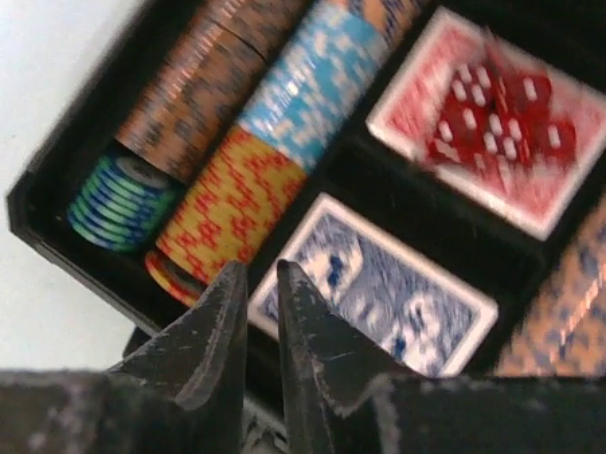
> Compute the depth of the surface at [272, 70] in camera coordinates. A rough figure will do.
10 in
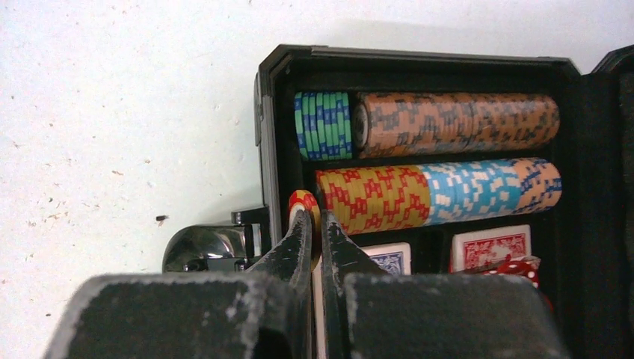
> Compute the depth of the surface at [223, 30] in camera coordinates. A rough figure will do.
8 in
